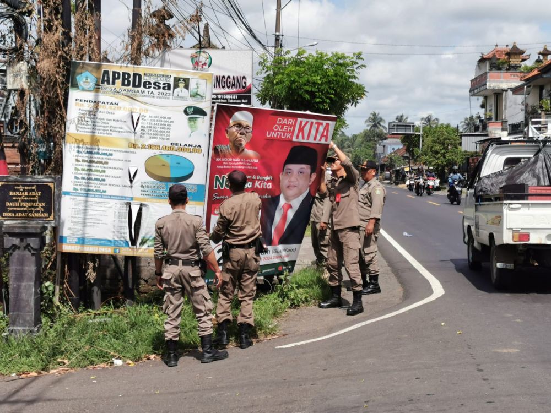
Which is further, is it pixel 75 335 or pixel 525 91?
pixel 525 91

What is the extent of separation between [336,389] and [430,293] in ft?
14.3

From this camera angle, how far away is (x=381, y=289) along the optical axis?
9.57 meters

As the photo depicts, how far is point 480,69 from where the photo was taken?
64.9 metres

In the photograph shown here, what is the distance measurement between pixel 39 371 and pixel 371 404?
121 inches

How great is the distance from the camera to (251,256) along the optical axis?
6648mm

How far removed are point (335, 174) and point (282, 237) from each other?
105cm

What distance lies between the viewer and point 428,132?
77938 mm

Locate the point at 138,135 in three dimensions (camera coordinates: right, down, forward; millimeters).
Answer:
(-1476, -769, 7207)

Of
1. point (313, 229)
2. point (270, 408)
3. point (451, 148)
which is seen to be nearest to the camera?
point (270, 408)

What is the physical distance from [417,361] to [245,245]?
2.02 metres

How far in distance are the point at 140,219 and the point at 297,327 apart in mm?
2102

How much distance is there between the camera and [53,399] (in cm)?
515

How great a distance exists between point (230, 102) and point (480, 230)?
8.49 meters

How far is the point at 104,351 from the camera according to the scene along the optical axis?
20.7ft

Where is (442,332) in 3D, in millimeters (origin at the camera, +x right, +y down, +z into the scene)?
(1654, 1251, 6613)

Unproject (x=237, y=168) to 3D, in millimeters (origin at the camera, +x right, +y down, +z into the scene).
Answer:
(-439, -439, 7777)

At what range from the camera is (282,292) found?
8.42m

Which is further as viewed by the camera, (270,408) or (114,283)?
(114,283)

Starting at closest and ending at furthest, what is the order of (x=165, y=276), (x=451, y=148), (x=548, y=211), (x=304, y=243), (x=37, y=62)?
1. (x=165, y=276)
2. (x=37, y=62)
3. (x=548, y=211)
4. (x=304, y=243)
5. (x=451, y=148)

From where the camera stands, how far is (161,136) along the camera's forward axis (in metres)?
7.25

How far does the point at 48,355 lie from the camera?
6141 mm

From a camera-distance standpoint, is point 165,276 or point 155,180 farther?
point 155,180
